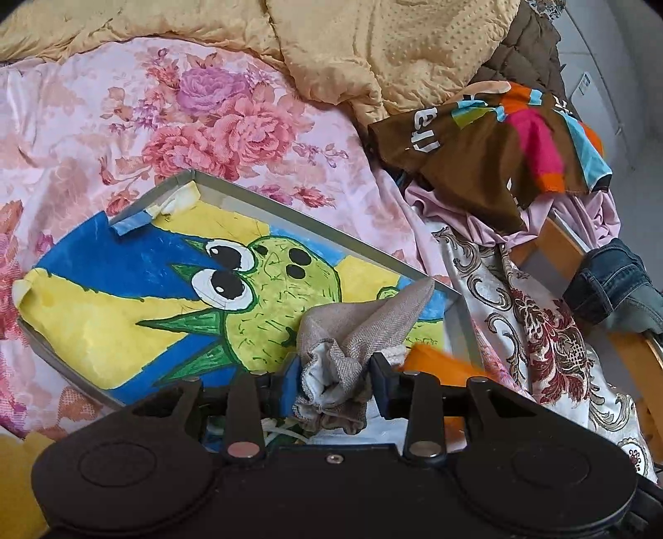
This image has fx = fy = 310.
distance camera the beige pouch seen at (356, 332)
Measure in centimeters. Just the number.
15.1
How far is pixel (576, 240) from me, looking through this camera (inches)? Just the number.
16.3
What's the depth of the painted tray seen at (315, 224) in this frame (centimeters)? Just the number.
33.3
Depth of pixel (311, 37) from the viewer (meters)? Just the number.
0.490
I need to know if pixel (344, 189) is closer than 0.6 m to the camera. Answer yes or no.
Yes
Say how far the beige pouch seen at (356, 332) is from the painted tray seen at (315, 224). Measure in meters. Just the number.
0.206
